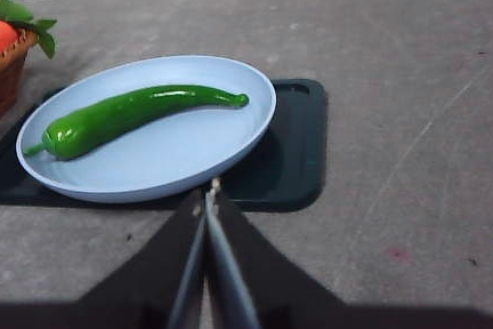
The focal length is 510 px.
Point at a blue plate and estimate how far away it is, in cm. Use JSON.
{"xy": [176, 165], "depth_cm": 37.3}
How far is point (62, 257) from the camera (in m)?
0.32
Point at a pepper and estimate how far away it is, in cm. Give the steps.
Pixel: (139, 114)
Edges: (27, 148), (216, 89)
Apparent size = √((216 - 27)² + (148 - 89)²) = 198 px
Real size ≈ 15.5 cm
Distance = focal length × real size / apparent size = 510 × 15.5 / 198 = 39.9 cm
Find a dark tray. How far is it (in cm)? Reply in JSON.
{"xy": [295, 152], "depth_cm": 36.8}
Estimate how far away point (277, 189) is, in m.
0.34
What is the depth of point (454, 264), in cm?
27.0
